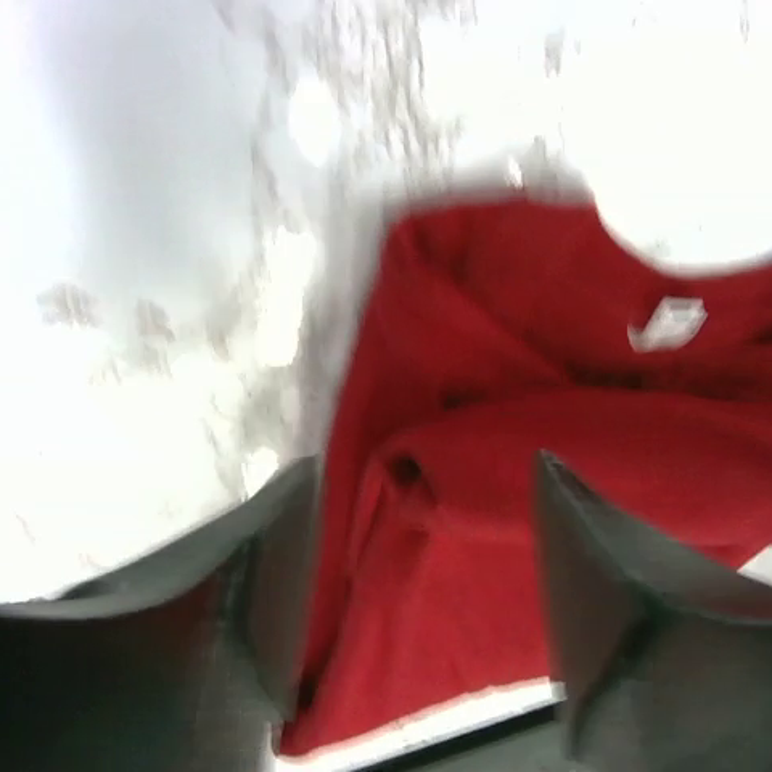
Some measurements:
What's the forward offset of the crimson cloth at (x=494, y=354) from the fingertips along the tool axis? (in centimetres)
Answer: 5.4 cm along the approach axis.
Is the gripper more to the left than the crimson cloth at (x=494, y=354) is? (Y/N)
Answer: Y
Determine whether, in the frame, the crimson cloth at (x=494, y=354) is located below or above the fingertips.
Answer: In the frame, the crimson cloth at (x=494, y=354) is above the fingertips.
